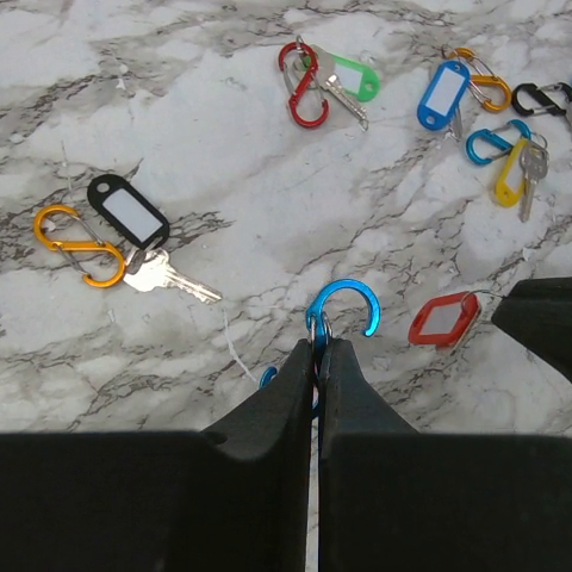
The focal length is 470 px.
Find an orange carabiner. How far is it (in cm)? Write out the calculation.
Location: (95, 244)
Opposite edges: (41, 209), (117, 281)
Size in the image = sqrt((117 - 41)**2 + (281 - 209)**2) = 105 px
Physical size ~ 5.2 cm
Depth = focal length * physical size / size in the image = 470 * 5.2 / 105 = 23.3 cm
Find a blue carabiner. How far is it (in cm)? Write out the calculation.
Location: (487, 136)
Opposite edges: (491, 130), (505, 155)
Size in the image = sqrt((505 - 491)**2 + (155 - 130)**2) = 29 px
Physical size ~ 1.9 cm
Depth = focal length * physical size / size in the image = 470 * 1.9 / 29 = 30.8 cm
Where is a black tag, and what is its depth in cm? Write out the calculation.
Location: (111, 196)
Opposite edges: (94, 180), (162, 243)
Size in the image = sqrt((162 - 94)**2 + (243 - 180)**2) = 93 px
Physical size ~ 4.8 cm
Depth = focal length * physical size / size in the image = 470 * 4.8 / 93 = 24.3 cm
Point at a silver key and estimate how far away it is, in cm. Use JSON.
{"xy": [154, 273], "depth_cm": 24.5}
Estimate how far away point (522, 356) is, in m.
0.294
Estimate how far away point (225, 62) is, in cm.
27.0
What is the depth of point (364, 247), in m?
0.277
